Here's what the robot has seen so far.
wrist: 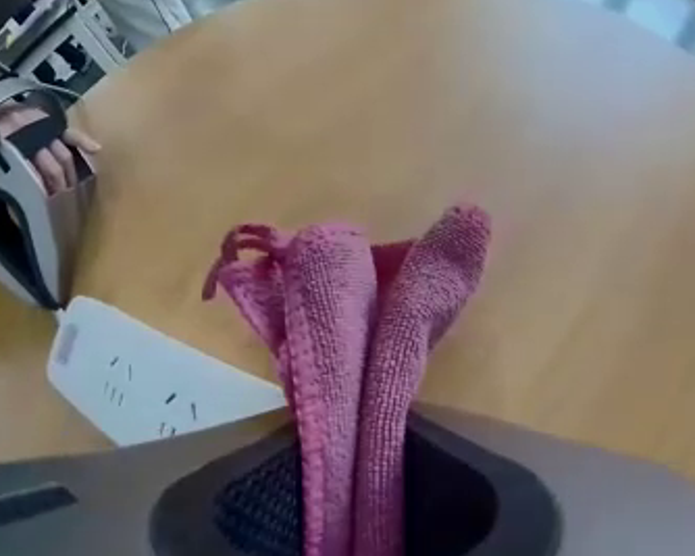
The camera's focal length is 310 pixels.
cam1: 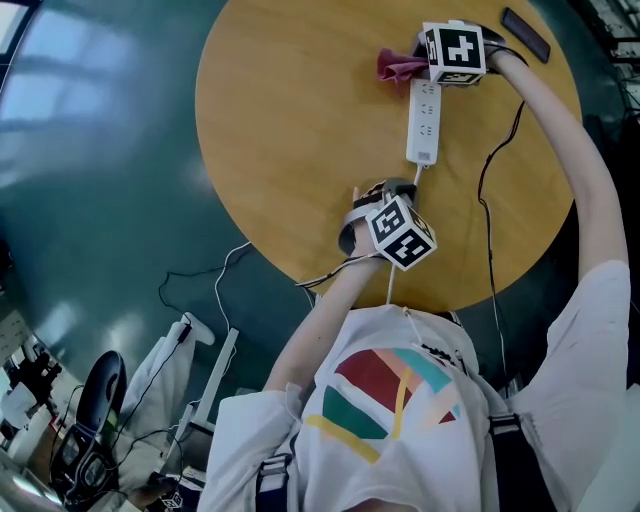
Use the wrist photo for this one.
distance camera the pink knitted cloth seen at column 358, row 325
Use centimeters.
9.2 cm
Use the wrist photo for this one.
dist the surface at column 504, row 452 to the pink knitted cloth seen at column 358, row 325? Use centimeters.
5.1 cm
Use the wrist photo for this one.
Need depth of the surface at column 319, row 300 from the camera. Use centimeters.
9.2 cm
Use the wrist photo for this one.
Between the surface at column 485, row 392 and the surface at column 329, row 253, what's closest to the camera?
the surface at column 329, row 253
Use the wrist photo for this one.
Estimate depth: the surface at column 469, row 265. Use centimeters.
10.0 cm
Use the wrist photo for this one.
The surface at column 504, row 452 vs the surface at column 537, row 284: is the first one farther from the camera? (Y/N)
N
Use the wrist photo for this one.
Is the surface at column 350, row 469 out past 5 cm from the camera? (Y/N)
Y
